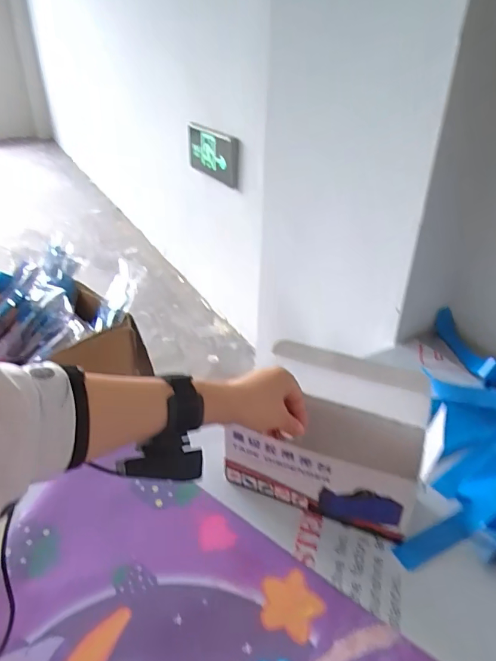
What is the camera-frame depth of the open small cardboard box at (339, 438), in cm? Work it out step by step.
Opposite edges: (226, 427), (418, 491)
True size parallel to the image plane ~ 24.4 cm
Size in the image = sqrt((418 - 226)**2 + (491 - 427)**2) = 202 px
Focal length ~ 460 px
Depth = focal length * true size / size in the image = 460 * 24.4 / 202 = 55.6 cm
